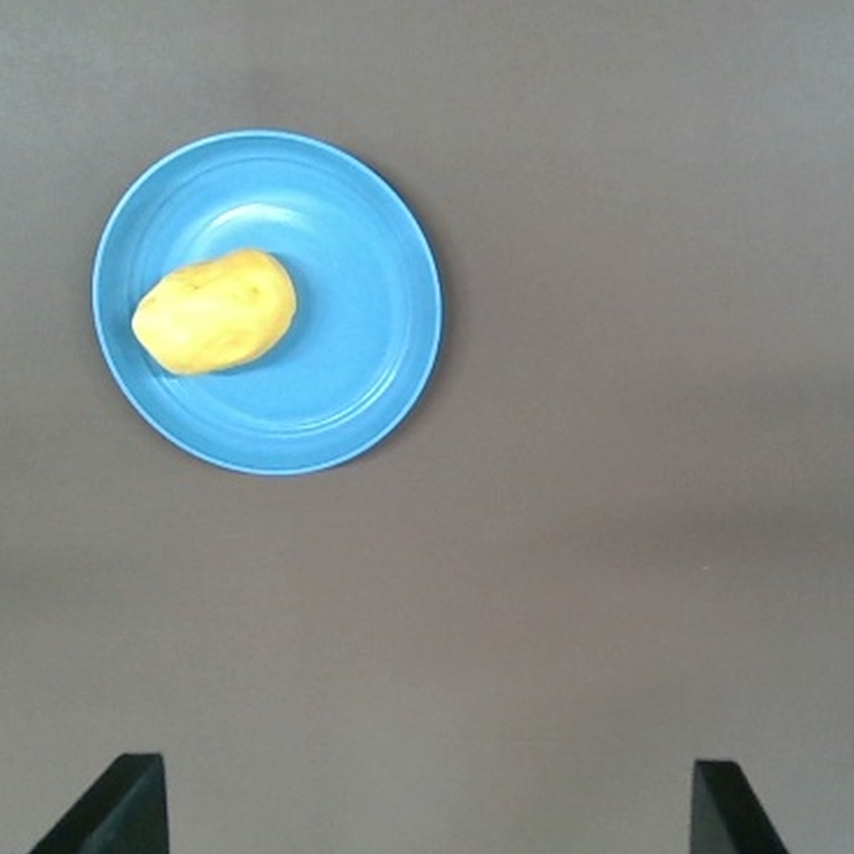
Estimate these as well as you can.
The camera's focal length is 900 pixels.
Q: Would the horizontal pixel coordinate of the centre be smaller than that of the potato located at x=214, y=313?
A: no
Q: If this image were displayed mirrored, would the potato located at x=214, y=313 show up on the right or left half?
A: right
